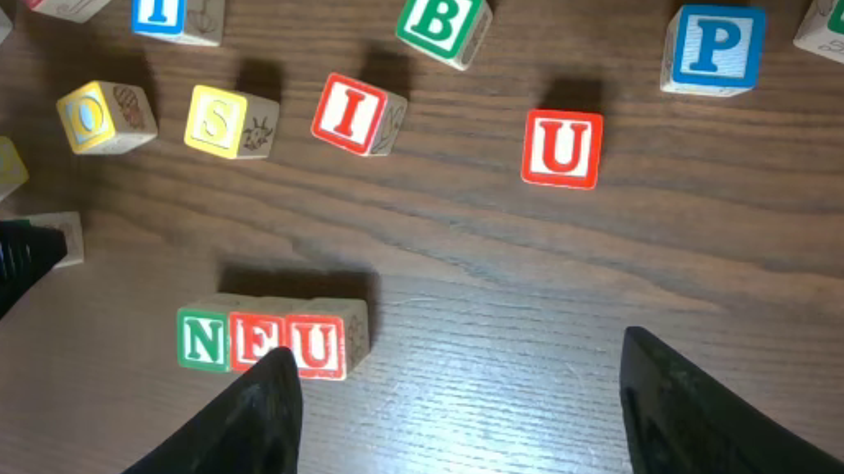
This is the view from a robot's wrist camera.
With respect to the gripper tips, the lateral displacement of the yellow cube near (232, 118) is 10.1 cm to the left.
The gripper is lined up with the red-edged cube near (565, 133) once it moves 4.8 cm to the right and 0.2 cm up.
